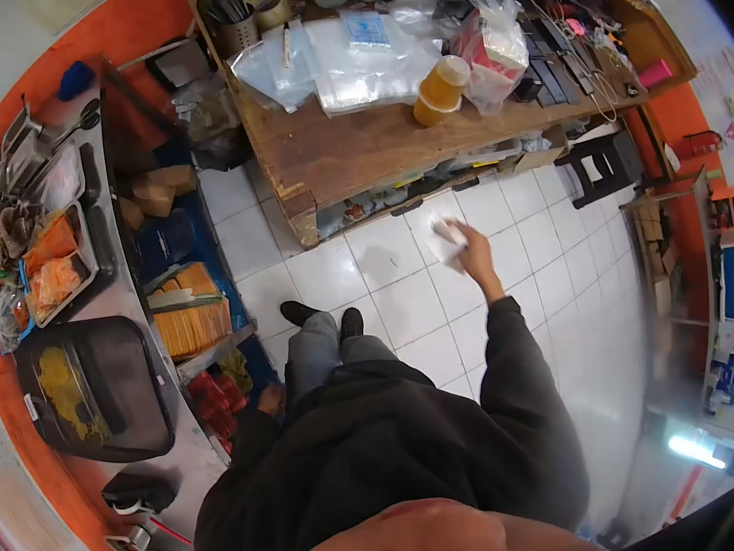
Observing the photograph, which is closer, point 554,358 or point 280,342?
point 280,342

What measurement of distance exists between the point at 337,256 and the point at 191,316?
702mm

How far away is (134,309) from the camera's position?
486 mm

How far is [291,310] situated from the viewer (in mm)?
1331

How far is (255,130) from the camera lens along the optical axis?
53.7 cm

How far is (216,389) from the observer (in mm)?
1048

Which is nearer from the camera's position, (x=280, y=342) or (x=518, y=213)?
(x=280, y=342)

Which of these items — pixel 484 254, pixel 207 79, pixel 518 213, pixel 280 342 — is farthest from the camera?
pixel 518 213

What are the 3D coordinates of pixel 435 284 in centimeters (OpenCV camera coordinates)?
(34.2, 4.3, 147.2)

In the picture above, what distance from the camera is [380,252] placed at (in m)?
1.44

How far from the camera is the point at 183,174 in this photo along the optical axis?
3.449ft

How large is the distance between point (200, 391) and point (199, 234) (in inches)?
26.11

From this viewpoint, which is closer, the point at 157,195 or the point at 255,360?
the point at 157,195

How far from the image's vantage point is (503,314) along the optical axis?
18.62 inches

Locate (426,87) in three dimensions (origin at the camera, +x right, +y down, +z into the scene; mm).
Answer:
(120, -352, 477)

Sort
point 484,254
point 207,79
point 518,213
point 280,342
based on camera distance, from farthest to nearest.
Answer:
point 518,213
point 280,342
point 207,79
point 484,254

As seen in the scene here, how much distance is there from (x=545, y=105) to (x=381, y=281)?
1.05 meters

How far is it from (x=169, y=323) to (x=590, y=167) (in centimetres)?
262.6

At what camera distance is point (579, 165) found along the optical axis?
1545mm

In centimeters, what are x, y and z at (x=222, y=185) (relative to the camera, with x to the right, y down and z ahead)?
(-72.2, -45.7, 133.0)

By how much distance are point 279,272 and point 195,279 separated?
40.2 centimetres

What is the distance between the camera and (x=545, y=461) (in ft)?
0.62

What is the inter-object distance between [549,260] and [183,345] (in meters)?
2.01
